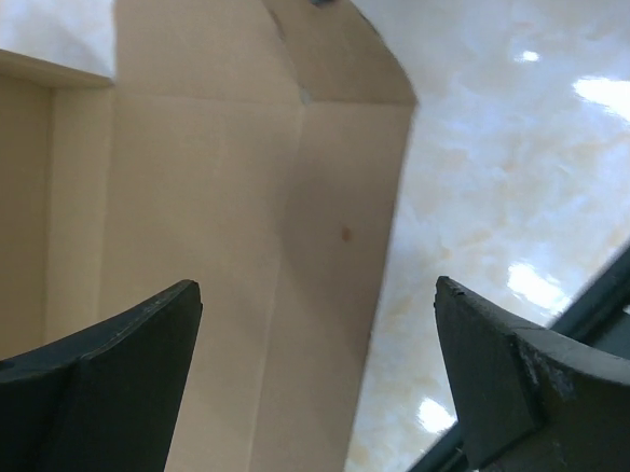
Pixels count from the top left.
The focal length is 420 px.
Operator: what depth is the spot at column 352, row 230 at
In centimetres, please.
Robot: 24.6 centimeters
Operator: Could you work out the distance between the spot at column 242, row 221 and the spot at column 313, row 96 in centimetres?
Robot: 8.8 centimeters
Operator: Is the spot at column 276, row 247 farther from the camera than the spot at column 567, row 109? Reply YES or NO.
Robot: YES
Operator: Could you check if the spot at column 223, row 27 is closer to the camera than 10 centimeters? Reply YES or NO.
Robot: NO
Operator: Length of the straight line joining the spot at column 397, row 360 and the spot at column 567, row 109 in centimetres?
Robot: 16.0 centimeters
